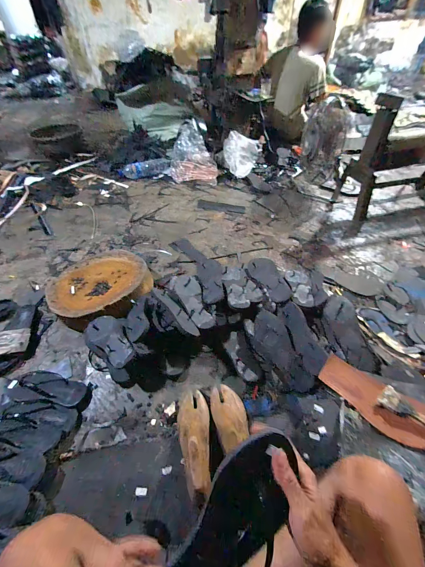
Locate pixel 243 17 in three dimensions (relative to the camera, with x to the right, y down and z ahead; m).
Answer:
(0.184, -1.585, 1.491)

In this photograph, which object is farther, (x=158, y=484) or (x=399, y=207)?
(x=399, y=207)

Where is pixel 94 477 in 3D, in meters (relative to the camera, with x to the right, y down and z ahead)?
(-0.270, 0.444, 0.575)

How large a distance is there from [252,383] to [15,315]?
893 millimetres

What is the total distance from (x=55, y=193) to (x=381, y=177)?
6.750 ft

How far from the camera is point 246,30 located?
60.28 inches

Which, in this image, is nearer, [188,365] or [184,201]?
[188,365]

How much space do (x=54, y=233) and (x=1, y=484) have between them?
3.557 ft

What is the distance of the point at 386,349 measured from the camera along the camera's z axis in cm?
77.2

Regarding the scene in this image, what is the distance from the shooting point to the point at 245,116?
1795mm

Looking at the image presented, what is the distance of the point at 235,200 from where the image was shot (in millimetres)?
1451

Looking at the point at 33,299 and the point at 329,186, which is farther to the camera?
the point at 329,186

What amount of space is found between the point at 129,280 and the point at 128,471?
0.562 metres

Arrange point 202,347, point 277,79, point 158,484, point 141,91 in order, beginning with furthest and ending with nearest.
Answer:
1. point 277,79
2. point 141,91
3. point 202,347
4. point 158,484

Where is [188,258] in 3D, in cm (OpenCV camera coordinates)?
(-10.8, -11.0, 111.0)

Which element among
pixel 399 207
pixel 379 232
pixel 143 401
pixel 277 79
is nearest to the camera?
pixel 143 401

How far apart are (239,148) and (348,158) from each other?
64.2 cm

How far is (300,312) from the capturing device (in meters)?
0.768

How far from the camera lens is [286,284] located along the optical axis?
0.855 metres

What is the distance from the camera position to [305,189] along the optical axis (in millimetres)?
1515

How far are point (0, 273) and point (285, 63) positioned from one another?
218.2 cm

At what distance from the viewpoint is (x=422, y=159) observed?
146.5 centimetres

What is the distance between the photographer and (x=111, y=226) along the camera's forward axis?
4.297 feet
